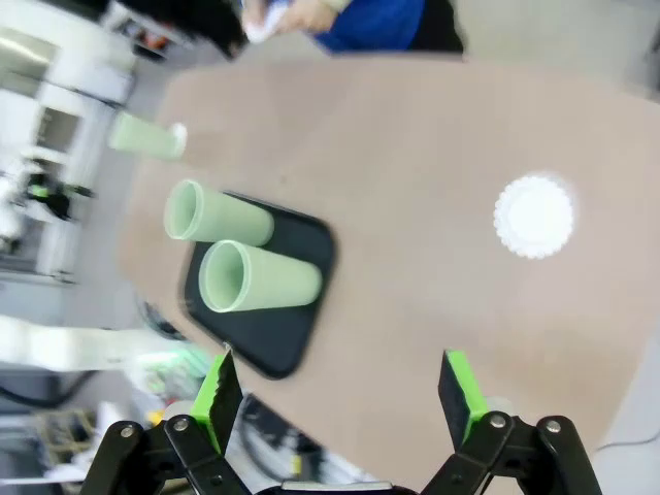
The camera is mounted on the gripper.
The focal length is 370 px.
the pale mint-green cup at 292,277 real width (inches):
2.9
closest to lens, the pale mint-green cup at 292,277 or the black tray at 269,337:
pale mint-green cup
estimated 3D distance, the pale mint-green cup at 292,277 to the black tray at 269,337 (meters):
0.150
